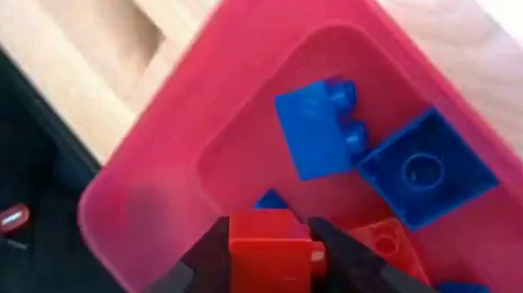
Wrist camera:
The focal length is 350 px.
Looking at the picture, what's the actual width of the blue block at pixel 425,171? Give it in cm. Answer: 3.1 cm.
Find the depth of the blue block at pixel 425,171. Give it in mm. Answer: 121 mm.
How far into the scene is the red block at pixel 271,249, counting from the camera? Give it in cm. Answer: 7.8 cm.
